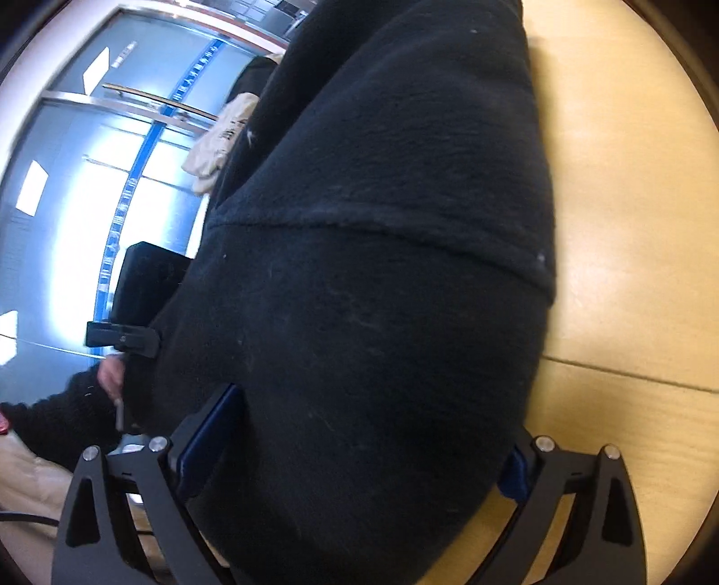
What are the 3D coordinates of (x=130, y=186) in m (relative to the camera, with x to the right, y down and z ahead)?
(-1.368, -0.755, 1.199)

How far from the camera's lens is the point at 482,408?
0.075 m

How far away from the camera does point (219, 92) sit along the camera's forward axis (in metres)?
1.370

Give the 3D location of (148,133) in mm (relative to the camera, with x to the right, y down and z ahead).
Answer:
(-1291, -1115, 1154)

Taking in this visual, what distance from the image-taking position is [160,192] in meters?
1.358

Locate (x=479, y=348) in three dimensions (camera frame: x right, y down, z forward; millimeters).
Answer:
(39, 12, 77)

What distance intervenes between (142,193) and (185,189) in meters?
0.305

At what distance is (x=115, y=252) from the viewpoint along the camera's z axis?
123.7 centimetres

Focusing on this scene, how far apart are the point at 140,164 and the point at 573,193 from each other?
78.44 inches

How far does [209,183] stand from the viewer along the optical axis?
647 mm

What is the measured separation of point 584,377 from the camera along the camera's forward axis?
0.096m

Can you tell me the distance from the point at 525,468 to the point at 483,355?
4.4 centimetres

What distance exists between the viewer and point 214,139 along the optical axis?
0.600 m

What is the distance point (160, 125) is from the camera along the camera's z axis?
3.903 feet

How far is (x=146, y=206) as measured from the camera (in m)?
1.317

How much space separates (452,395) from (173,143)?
2.023 meters

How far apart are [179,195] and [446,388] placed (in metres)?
1.937
